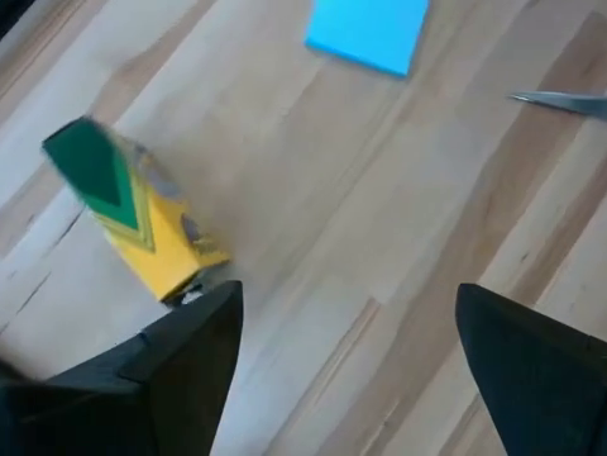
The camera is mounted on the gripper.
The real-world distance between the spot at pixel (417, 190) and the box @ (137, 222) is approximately 18.6 centimetres.
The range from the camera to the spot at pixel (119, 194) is 21.0 centimetres.
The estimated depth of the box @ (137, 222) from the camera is 20.9 centimetres.
